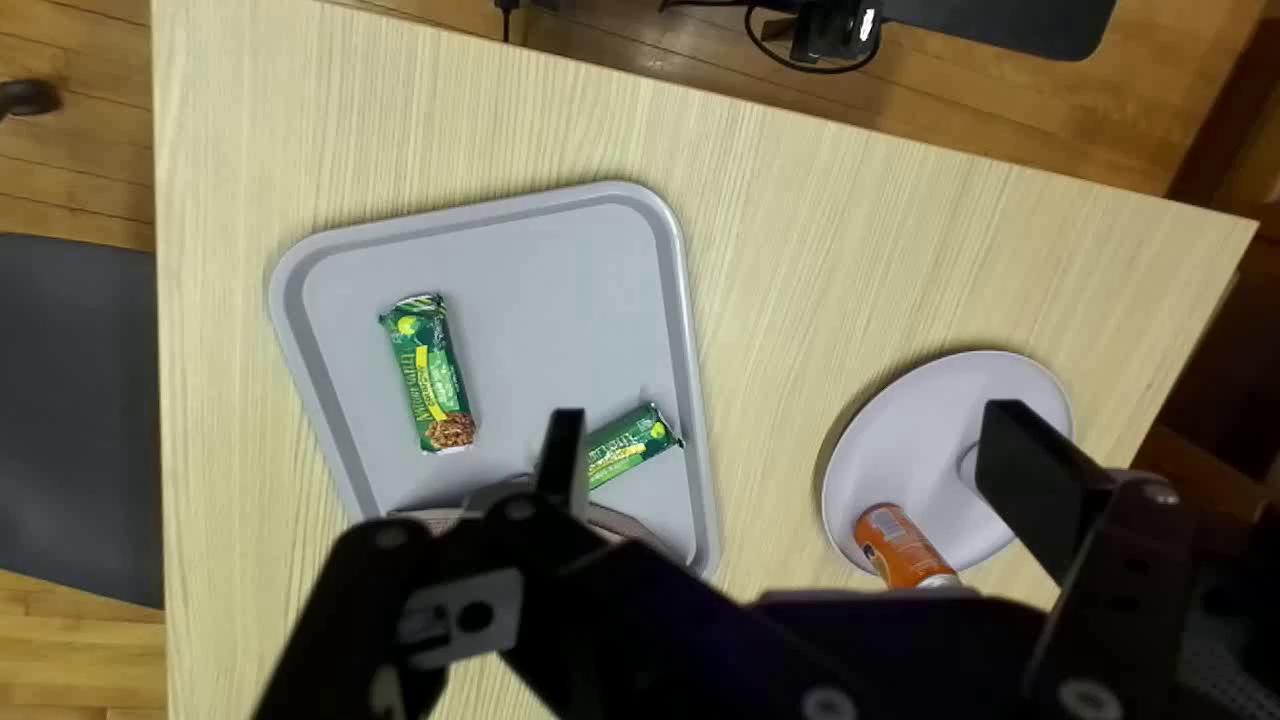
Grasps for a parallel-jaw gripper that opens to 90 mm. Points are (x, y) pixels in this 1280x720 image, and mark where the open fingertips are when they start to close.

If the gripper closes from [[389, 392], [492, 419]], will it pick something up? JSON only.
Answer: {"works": true}

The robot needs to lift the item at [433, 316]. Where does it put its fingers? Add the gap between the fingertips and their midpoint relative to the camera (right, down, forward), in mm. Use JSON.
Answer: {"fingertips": [[394, 381], [475, 365]], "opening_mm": 62, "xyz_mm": [-166, 17, 570]}

